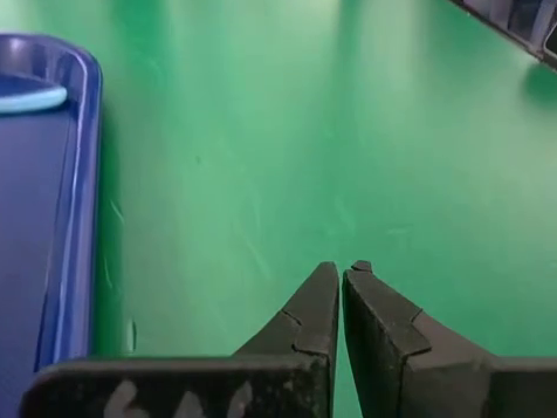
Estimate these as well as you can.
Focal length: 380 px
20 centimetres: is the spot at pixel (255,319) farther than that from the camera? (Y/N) N
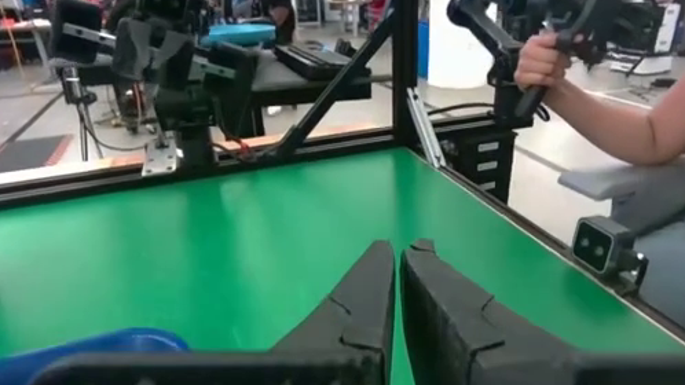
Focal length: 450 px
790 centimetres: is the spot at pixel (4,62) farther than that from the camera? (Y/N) N
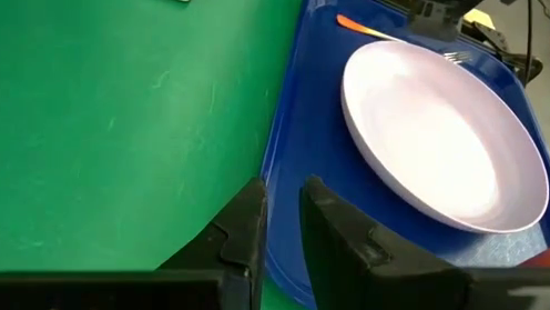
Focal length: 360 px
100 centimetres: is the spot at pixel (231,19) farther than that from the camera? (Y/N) N
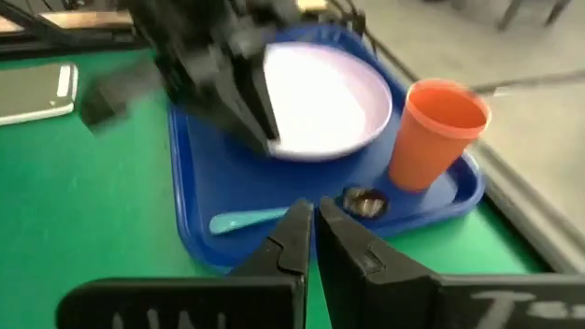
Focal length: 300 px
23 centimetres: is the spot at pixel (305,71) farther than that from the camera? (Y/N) Y
